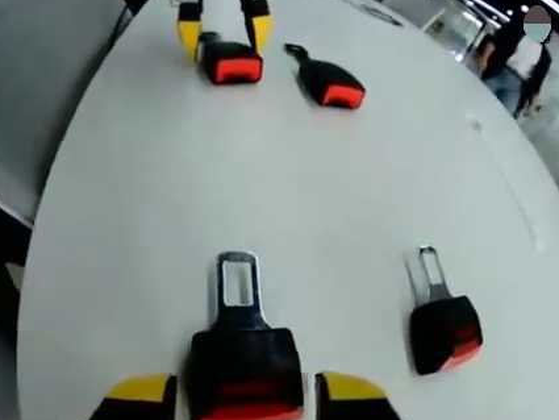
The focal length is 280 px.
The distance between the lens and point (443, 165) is 28 centimeters.
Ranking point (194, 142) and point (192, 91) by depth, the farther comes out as point (192, 91).
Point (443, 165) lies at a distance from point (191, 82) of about 28 centimeters.
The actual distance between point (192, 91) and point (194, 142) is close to 7 centimeters.
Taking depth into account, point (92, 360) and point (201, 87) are 24 centimeters apart.
